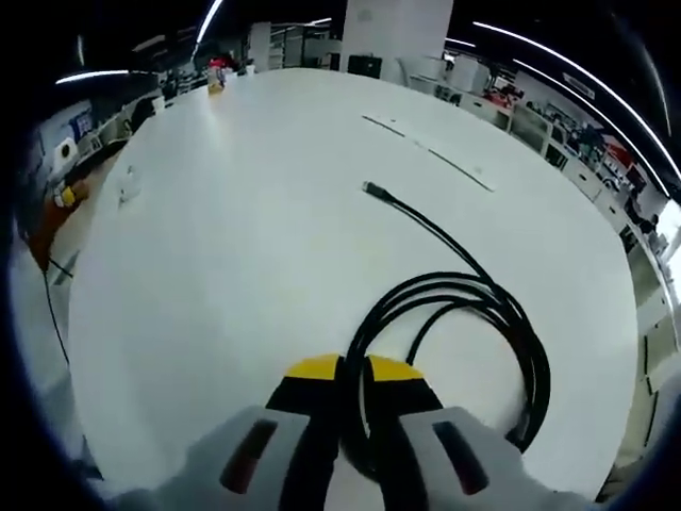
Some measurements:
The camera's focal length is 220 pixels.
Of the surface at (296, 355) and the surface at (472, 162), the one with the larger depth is the surface at (472, 162).
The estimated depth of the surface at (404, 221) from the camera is 21 centimeters.
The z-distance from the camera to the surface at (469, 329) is 15 centimeters.
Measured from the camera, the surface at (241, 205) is 20 centimeters away.
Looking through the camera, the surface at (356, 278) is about 16 centimeters away.
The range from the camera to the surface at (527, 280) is 18 centimeters.
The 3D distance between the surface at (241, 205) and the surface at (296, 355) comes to 16 centimeters.
